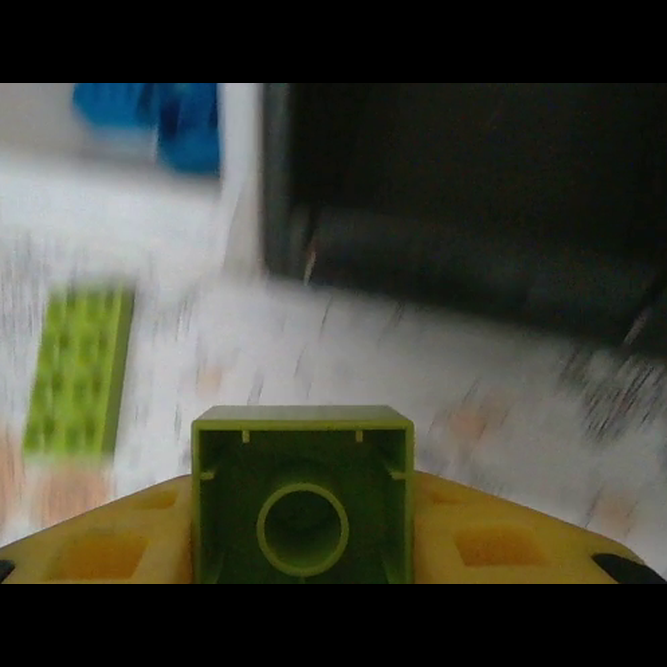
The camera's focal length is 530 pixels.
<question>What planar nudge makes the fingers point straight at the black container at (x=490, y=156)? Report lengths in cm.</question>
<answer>right 7.2 / up 3.9</answer>
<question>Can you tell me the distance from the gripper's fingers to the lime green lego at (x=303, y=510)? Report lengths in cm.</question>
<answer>1.1</answer>
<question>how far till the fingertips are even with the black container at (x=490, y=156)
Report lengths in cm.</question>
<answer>12.7</answer>
